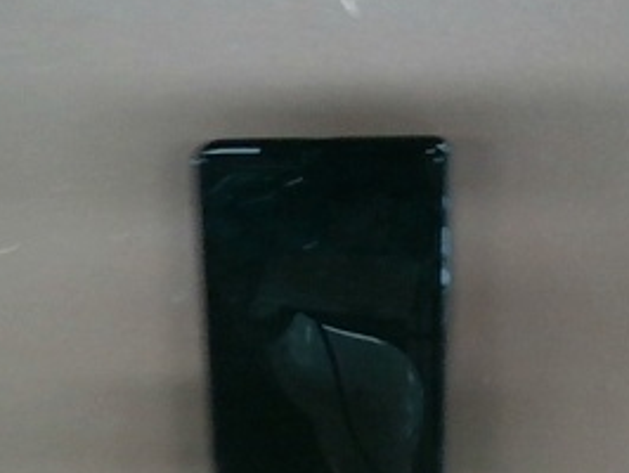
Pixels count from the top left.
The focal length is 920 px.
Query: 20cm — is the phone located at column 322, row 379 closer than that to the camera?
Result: nope
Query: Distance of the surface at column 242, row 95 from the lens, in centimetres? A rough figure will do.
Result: 26
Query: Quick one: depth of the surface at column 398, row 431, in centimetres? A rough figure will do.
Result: 27
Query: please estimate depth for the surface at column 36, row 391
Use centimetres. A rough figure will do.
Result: 28
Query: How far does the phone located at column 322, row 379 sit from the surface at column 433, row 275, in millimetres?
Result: 44
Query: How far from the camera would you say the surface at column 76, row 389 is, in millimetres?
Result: 283
